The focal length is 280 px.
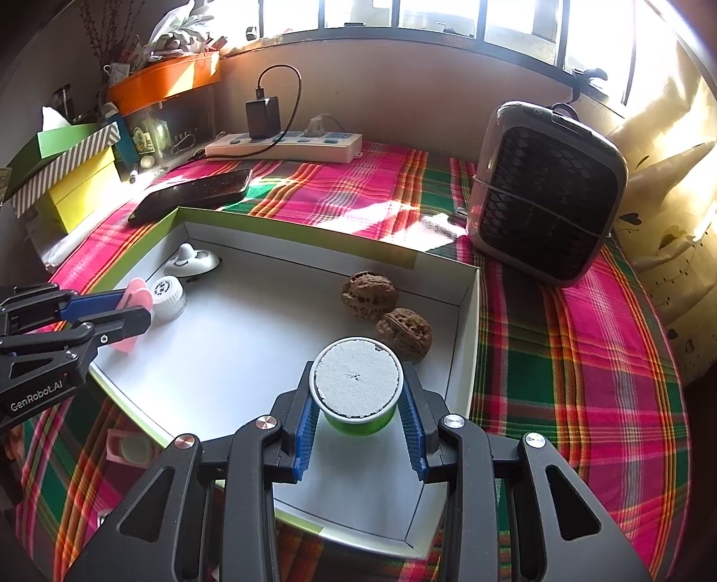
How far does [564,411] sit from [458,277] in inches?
4.32

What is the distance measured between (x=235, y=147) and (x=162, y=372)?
0.356m

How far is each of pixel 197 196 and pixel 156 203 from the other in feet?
0.212

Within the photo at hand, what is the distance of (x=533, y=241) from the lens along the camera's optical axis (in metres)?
0.171

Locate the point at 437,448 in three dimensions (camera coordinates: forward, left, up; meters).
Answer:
(0.070, -0.024, -0.044)

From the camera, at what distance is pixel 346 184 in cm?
28.3

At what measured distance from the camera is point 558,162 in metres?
0.128

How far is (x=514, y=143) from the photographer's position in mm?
140

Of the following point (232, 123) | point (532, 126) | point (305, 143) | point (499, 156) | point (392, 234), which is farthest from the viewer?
point (232, 123)

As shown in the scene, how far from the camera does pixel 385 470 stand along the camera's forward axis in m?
0.108

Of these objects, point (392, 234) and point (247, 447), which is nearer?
point (247, 447)

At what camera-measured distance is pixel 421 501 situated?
0.096m

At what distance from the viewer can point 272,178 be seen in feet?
0.982

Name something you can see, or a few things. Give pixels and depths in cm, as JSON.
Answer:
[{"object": "green white-capped cup", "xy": [357, 387], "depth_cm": 9.3}]

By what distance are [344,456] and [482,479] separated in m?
0.075

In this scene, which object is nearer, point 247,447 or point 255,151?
point 247,447

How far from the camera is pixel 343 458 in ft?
0.365

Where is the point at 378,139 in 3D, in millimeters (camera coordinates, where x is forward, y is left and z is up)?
(429, -39, 285)
